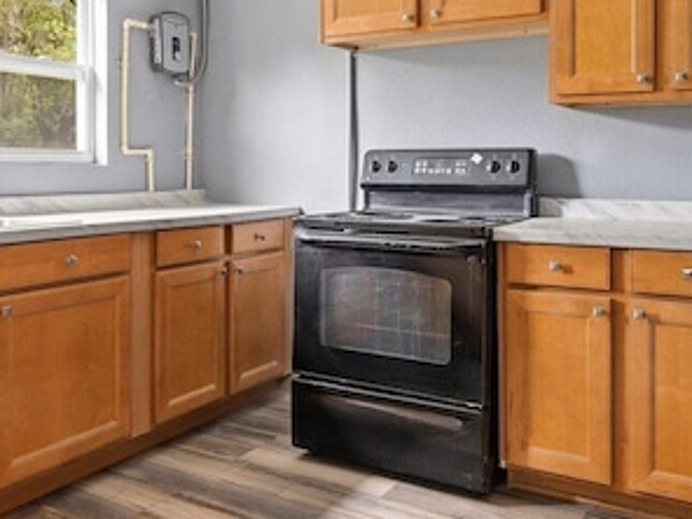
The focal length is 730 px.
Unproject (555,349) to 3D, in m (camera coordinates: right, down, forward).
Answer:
(0.68, 0.28, 2.49)

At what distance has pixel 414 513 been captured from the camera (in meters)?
2.49

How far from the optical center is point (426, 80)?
3302mm

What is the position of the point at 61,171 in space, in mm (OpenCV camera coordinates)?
(-1292, -403, 3250)

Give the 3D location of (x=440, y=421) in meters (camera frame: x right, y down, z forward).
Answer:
(0.32, 0.54, 2.60)

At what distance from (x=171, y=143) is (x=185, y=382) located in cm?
141

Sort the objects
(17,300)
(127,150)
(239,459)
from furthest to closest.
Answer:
(127,150) > (239,459) > (17,300)

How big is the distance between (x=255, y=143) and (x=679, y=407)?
237 centimetres

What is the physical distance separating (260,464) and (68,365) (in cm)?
80

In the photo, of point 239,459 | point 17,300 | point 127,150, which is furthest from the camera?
point 127,150

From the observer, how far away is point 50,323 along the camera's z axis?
2.41 meters

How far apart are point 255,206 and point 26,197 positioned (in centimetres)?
110

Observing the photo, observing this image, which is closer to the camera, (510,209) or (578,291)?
(578,291)

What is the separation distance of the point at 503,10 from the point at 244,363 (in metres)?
1.86

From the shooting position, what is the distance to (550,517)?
8.12ft

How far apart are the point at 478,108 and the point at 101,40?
181cm

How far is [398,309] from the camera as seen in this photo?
2672mm

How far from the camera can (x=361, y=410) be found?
2.75 metres

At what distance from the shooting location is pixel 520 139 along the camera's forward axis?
3.10m

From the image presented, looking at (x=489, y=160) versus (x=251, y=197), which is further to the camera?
(x=251, y=197)

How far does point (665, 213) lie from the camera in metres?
2.82

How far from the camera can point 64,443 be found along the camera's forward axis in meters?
2.50

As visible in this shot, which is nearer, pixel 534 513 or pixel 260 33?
pixel 534 513
